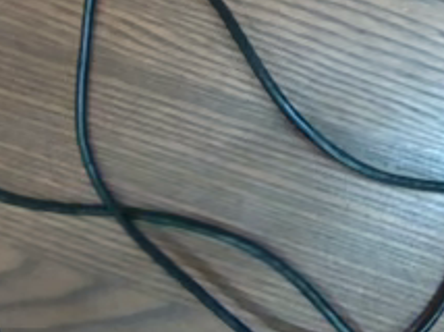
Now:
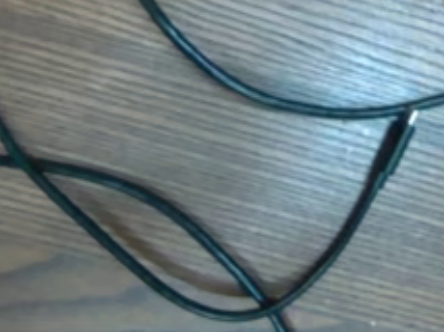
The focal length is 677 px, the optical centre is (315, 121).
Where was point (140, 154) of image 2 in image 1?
[254, 210]
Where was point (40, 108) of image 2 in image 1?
[165, 162]
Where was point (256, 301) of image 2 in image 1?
out of view
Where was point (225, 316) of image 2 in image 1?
out of view
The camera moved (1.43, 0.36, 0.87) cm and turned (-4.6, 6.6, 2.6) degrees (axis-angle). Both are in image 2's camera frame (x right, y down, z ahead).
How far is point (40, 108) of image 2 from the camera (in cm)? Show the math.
Match in image 1: (165, 162)
Lens distortion: small
Corrected for the turn = (165, 162) rotated by (4.6, -6.6, -2.6) degrees = (82, 117)
Shift in x = 82 - 40 = 42 px
Pixels from centre = 82 - 315 = -233 px
Depth = (focal length * move right - pixels from centre * move ahead) / shift = (677 * 1.43 - (-233) * 0.87) / 42 = (968.11 - (-202.71)) / 42 = 1170.82 / 42 = 27.9 cm
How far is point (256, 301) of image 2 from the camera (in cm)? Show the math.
Match in image 1: out of view, so can't triangulate
Depth ≈ 27.7 cm
